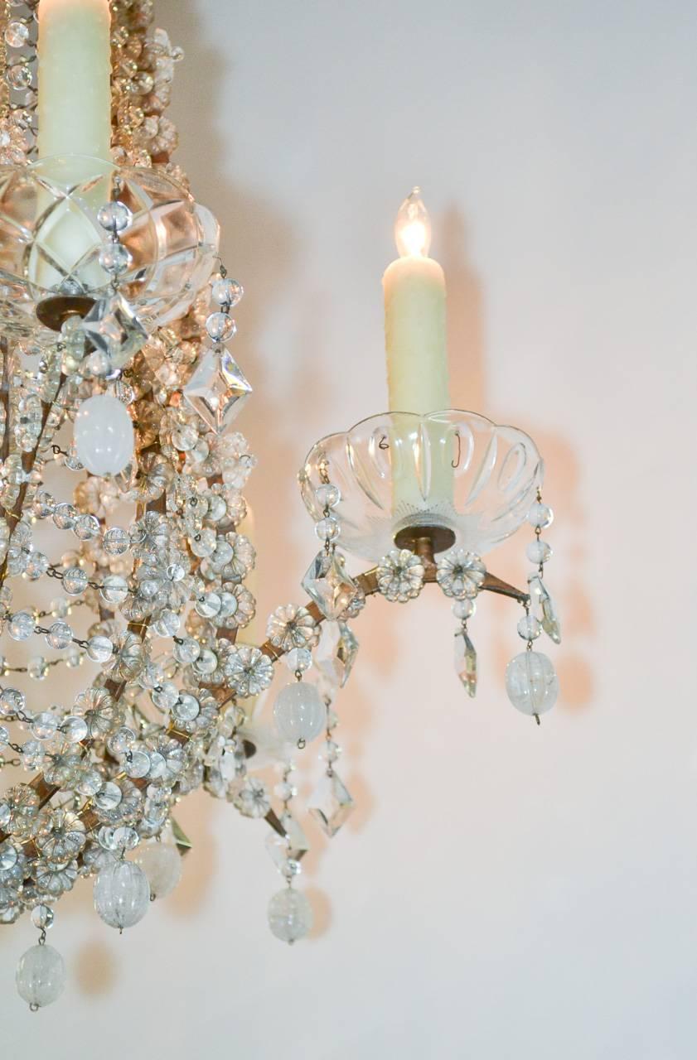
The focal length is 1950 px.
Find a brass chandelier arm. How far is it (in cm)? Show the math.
Location: (371, 589)
Endpoints: (261, 646), (526, 593)
Apparent size = √((526 − 261)² + (646 − 593)²) = 270 px
Real size ≈ 11.7 cm
Distance = focal length × real size ÷ apparent size = 1950 × 11.7 ÷ 270 = 84.5 cm
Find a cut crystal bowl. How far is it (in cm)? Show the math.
Location: (424, 481)
Endpoints: (302, 485), (541, 477)
Apparent size = √((541 − 302)² + (485 − 477)²) = 239 px
Real size ≈ 10.4 cm
Distance = focal length × real size ÷ apparent size = 1950 × 10.4 ÷ 239 = 84.9 cm
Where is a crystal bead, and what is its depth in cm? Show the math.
Location: (218, 390)
Endpoints: (216, 432), (218, 350)
Apparent size = √((218 − 216)² + (432 − 350)²) = 82 px
Real size ≈ 3.2 cm
Distance = focal length × real size ÷ apparent size = 1950 × 3.2 ÷ 82 = 76.1 cm
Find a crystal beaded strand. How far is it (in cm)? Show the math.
Location: (536, 619)
Endpoints: (536, 721), (540, 492)
Apparent size = √((540 − 536)² + (721 − 492)²) = 229 px
Real size ≈ 9.6 cm
Distance = focal length × real size ÷ apparent size = 1950 × 9.6 ÷ 229 = 81.7 cm
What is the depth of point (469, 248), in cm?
103.8
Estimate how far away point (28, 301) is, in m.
0.757
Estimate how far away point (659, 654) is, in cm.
94.4
